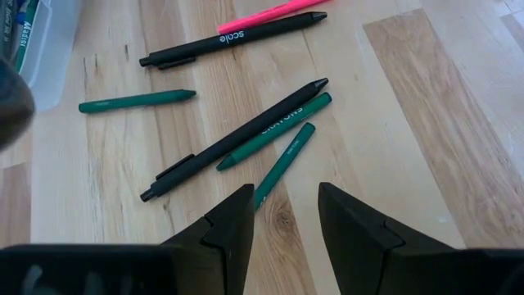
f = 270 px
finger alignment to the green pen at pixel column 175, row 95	7.4 centimeters to the left, 2.7 centimeters up.
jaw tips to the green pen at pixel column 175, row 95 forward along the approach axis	9.6 centimeters.
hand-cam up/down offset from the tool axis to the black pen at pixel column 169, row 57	5.3 centimeters up.
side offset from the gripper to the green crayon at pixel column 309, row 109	2.0 centimeters to the right.
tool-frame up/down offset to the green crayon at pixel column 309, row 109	2.1 centimeters up.
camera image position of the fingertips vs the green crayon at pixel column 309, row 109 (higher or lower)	Lower.
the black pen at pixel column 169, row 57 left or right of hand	Left.
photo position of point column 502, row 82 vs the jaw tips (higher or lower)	Higher.
